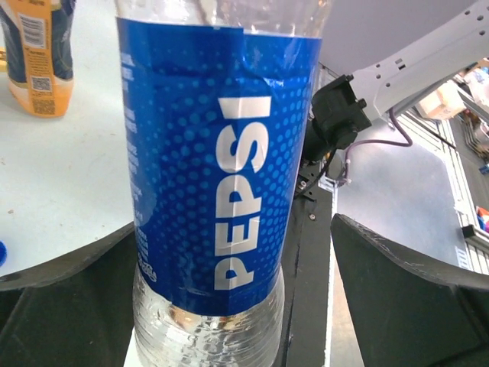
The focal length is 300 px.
Input: Say whether the blue cap is less than 10 cm from the pincer tips.
A. Yes
B. No
Output: B
